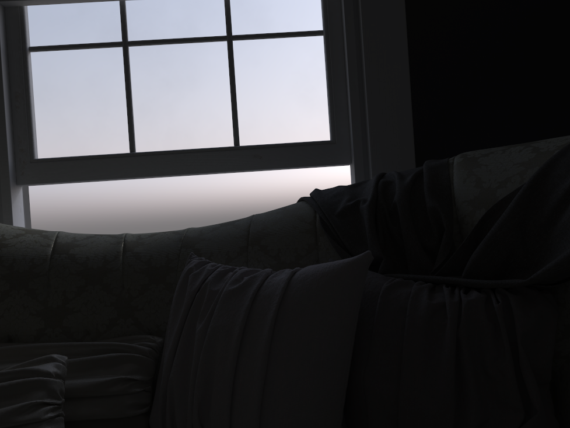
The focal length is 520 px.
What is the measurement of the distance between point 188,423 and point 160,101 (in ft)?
4.61

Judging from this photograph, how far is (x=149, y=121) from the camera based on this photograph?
213 centimetres

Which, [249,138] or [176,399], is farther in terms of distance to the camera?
[249,138]

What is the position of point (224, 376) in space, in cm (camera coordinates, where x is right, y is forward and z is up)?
(-13, 110, -35)

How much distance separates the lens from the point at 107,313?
1.44 meters

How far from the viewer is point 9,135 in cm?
205

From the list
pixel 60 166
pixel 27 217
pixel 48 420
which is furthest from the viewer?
pixel 27 217

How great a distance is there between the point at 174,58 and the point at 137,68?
16 cm

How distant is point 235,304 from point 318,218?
1.50 ft

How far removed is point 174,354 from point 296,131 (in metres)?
1.19

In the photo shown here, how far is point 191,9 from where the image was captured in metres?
2.15

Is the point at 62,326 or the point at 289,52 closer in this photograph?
the point at 62,326

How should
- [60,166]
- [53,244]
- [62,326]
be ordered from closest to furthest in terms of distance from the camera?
1. [62,326]
2. [53,244]
3. [60,166]

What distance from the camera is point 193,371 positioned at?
45.1 inches

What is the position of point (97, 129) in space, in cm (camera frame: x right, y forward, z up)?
(-77, 213, 35)

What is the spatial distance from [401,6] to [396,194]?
3.27 feet

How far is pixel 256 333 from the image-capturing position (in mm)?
1117

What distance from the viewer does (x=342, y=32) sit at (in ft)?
7.03

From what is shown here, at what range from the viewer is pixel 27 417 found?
1.05 metres

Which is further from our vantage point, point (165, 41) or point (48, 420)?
point (165, 41)

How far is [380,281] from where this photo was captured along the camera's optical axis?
1.26 m

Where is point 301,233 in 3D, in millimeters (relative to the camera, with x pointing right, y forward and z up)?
(48, 1512, -57)

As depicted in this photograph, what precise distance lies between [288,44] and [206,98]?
1.34 feet
